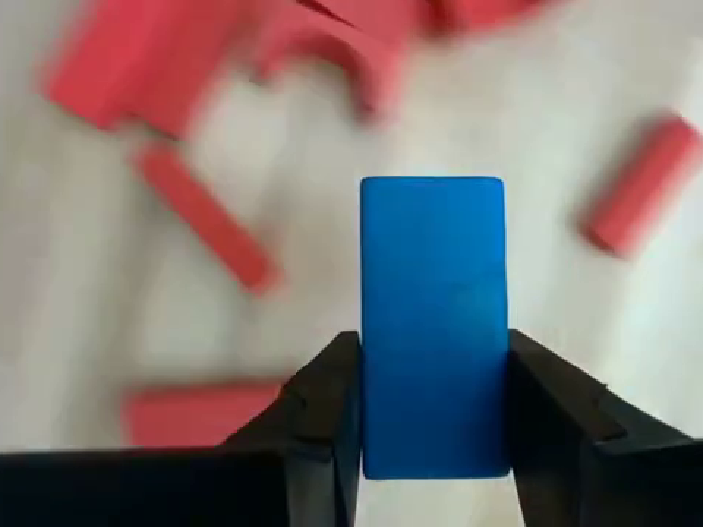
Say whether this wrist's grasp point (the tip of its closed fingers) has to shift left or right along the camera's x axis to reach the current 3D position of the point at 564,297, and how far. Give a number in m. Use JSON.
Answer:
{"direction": "right", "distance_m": 0.094}

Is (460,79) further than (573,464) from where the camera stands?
Yes

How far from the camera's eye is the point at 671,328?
0.249 metres

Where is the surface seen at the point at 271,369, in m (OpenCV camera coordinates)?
(-0.037, 0.050, 0.225)

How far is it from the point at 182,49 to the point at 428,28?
0.109 meters

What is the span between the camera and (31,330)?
8.34 inches

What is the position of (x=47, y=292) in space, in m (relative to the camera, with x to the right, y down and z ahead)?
(-0.131, 0.012, 0.211)

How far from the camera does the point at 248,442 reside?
5.8 cm

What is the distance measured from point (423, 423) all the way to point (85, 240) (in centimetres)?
18.3

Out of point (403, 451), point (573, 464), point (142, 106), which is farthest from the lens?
point (142, 106)

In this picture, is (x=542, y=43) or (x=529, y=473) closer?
(x=529, y=473)

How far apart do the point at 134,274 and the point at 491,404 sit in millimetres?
178

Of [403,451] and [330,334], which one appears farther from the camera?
[330,334]

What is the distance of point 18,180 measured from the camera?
20.6 cm

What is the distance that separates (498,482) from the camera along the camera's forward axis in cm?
24.4

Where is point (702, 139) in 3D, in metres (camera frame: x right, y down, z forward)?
(0.176, -0.062, 0.225)

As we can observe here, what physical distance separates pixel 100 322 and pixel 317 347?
0.096 meters

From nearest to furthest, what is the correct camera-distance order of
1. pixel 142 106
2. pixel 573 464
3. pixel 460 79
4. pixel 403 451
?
pixel 573 464 → pixel 403 451 → pixel 142 106 → pixel 460 79

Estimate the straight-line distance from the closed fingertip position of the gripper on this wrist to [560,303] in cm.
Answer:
16.0

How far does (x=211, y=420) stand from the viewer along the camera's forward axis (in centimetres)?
20.9

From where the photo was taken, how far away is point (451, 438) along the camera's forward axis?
86 mm

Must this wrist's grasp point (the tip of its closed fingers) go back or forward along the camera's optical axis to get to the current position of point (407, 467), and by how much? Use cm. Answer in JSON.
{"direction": "back", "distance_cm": 2.2}

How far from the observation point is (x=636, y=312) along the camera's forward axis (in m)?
0.245

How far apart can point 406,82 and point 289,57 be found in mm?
54

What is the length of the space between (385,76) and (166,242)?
0.396ft

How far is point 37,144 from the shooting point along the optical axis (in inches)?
8.10

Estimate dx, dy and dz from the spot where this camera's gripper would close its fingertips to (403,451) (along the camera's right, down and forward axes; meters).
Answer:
(-0.008, 0.015, -0.022)
